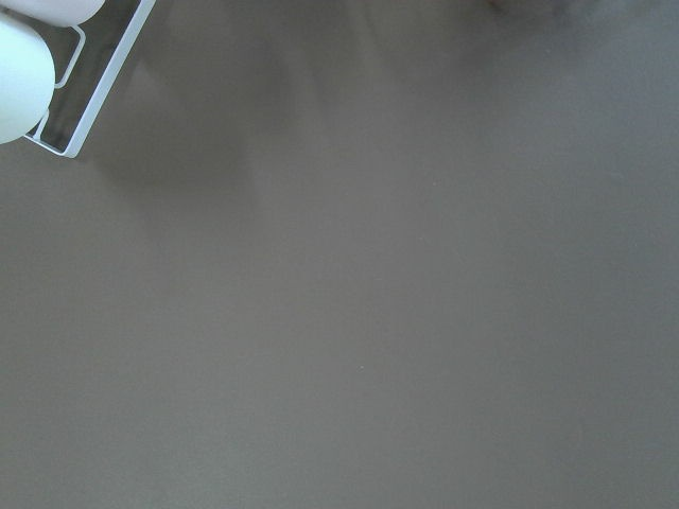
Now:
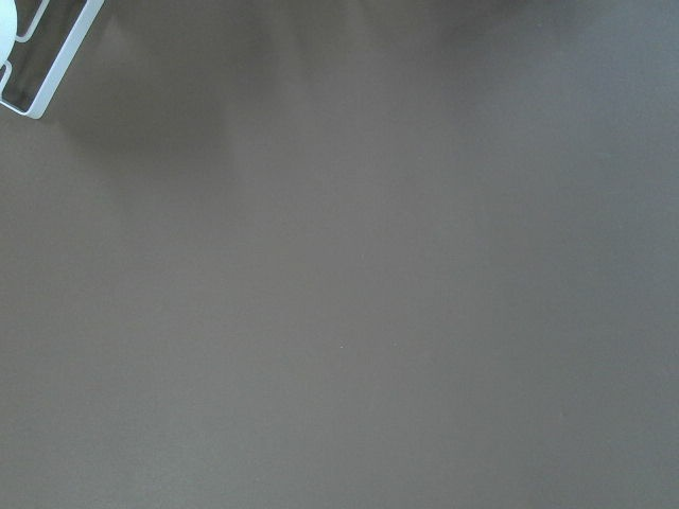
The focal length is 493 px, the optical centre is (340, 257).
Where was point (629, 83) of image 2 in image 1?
[640, 104]
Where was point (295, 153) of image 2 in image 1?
[313, 183]
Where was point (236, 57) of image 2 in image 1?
[255, 94]
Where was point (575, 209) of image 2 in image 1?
[589, 229]
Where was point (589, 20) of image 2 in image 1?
[597, 44]
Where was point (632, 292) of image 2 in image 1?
[650, 310]
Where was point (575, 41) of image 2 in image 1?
[584, 66]
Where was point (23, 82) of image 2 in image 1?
[59, 124]
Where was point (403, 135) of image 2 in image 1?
[417, 162]
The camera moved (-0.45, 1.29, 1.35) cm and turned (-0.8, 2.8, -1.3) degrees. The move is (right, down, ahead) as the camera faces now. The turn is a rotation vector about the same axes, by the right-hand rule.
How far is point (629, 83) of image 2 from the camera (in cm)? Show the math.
In image 1: (640, 104)
Lens distortion: small
Corrected for the turn = (640, 104) rotated by (0.8, -2.8, 1.3) degrees = (612, 107)
Parallax in y = 107 - 83 = 24 px
Pixels from centre = 107 - 257 = -150 px
Depth = (focal length · move down - pixels from centre · move ahead) / parallax = (493 · 1.29 - (-150) · 1.35) / 24 = (635.97 - (-202.5)) / 24 = 838.47 / 24 = 34.9 cm
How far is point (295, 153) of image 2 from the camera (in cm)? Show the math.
In image 1: (313, 183)
Lens distortion: small
Corrected for the turn = (313, 183) rotated by (0.8, -2.8, 1.3) degrees = (290, 175)
Parallax in y = 175 - 153 = 22 px
Pixels from centre = 175 - 257 = -82 px
Depth = (focal length · move down - pixels from centre · move ahead) / parallax = (493 · 1.29 - (-82) · 1.35) / 22 = (635.97 - (-110.7)) / 22 = 746.67 / 22 = 33.9 cm
